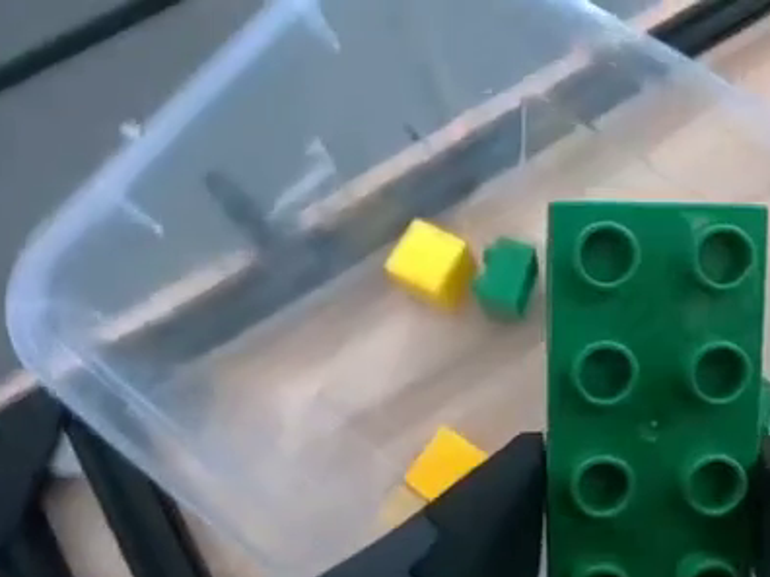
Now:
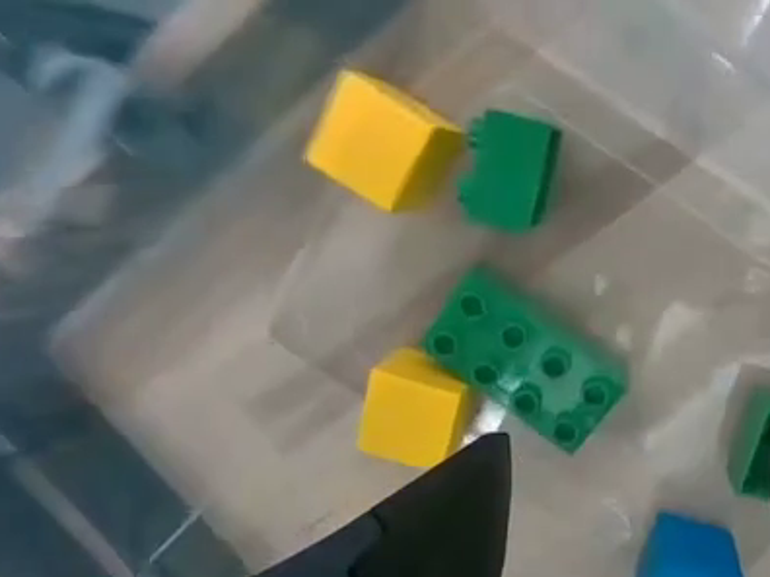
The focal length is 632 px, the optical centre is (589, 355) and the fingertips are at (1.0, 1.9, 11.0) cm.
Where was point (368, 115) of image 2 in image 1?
[430, 237]
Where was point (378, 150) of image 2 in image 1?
[430, 257]
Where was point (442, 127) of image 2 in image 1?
[468, 247]
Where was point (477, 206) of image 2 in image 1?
[483, 294]
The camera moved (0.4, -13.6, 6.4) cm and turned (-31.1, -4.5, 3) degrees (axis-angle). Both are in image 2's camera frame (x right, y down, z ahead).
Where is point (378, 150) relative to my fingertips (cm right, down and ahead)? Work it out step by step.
Match in image 1: (430, 257)
Lens distortion: small
Corrected for the turn = (430, 257) rotated by (31.1, 4.5, -3) degrees = (430, -156)
Shift in y = -156 − 150 = -306 px
Pixels from centre = -156 − 355 = -511 px
Depth = (focal length × move down − pixels from centre × move ahead) / shift = (632 × (-13.6) − (-511) × 6.4) / (-306) = (-8595.2 − (-3270.4)) / (-306) = -5324.8 / (-306) = 17.4 cm
Right of the camera = (x − centre x) × depth / focal length = (378 − 589) × 17.4 / 632 = -5.8 cm
Down from the camera = (y − centre y) × depth / focal length = (150 − 355) × 17.4 / 632 = -5.6 cm
Offset = (right, down, depth) − fingertips = (-5.8, -5.6, 17.4) − (1.0, 1.9, 11.0) = (-6.8, -7.5, 6.4) cm
If I closed now, would that point be between the fingertips? no
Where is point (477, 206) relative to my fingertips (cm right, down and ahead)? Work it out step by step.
Match in image 1: (483, 294)
Lens distortion: small
Corrected for the turn = (483, 294) rotated by (31.1, 4.5, -3) degrees = (502, -105)
Shift in y = -105 − 206 = -311 px
Pixels from centre = -105 − 355 = -460 px
Depth = (focal length × move down − pixels from centre × move ahead) / shift = (632 × (-13.6) − (-460) × 6.4) / (-311) = (-8595.2 − (-2944)) / (-311) = -5651.2 / (-311) = 18.2 cm
Right of the camera = (x − centre x) × depth / focal length = (477 − 589) × 18.2 / 632 = -3.2 cm
Down from the camera = (y − centre y) × depth / focal length = (206 − 355) × 18.2 / 632 = -4.3 cm
Offset = (right, down, depth) − fingertips = (-3.2, -4.3, 18.2) − (1.0, 1.9, 11.0) = (-4.2, -6.2, 7.2) cm
If I closed now, would that point be between the fingertips? no
